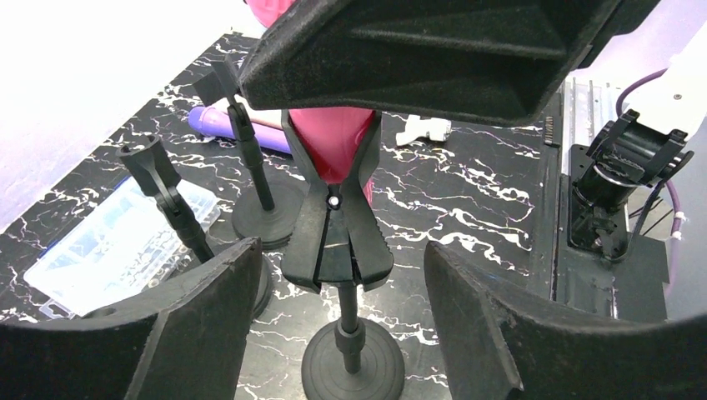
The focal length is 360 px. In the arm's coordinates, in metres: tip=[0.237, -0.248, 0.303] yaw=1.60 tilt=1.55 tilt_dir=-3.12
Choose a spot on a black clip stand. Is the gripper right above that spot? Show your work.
Black clip stand: at (339, 256)
Where the gripper would land: (341, 246)
Error right in the picture ≈ 0.001 m
Error up in the picture ≈ -0.016 m
Picture right, in the arm's axes = (cos(yaw), sin(yaw)) = (cos(1.60), sin(1.60)) = (-0.029, 1.000)
Picture up, in the arm's axes = (-sin(yaw), cos(yaw)) = (-1.000, -0.029)
Move = error right × picture right + error up × picture up = 0.001 × (-0.029, 1.000) + (-0.016) × (-1.000, -0.029) = (0.016, 0.001) m
Goal = tip + move = (0.237, -0.248) + (0.016, 0.001) = (0.253, -0.247) m
Length of the move = √(0.016² + 0.001²) = 0.016 m
Lined up (within 0.02 m)? 0.016 < 0.02, so yes
